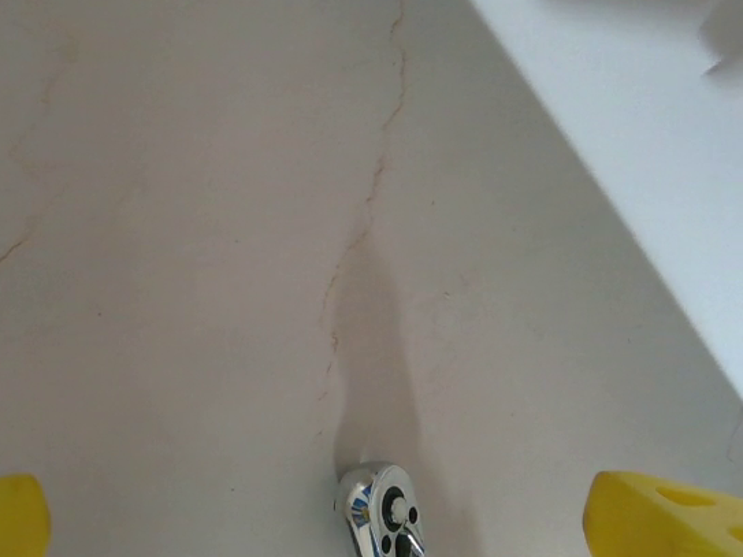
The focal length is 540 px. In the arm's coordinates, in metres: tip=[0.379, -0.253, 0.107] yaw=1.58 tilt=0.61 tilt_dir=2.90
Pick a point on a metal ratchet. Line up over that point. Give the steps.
Metal ratchet: pixel (385, 523)
Where the gripper would land: (270, 444)
Gap right in the image ≈ 0.033 m
Gap up in the image ≈ -0.022 m
Image right, in the arm's axes = (cos(yaw), sin(yaw)) = (cos(1.58), sin(1.58)) = (-0.009, 1.000)
Image up, in the arm's axes = (-sin(yaw), cos(yaw)) = (-1.000, -0.009)
Move = gap right × image right + gap up × image up = 0.033 × (-0.009, 1.000) + (-0.022) × (-1.000, -0.009) = (0.022, 0.033) m
Target = tip + move = (0.379, -0.253) + (0.022, 0.033) = (0.401, -0.220) m
Distance to move = √(0.022² + 0.033²) = 0.040 m
Already lined up (within 0.02 m)? 0.040 ≥ 0.02, so no
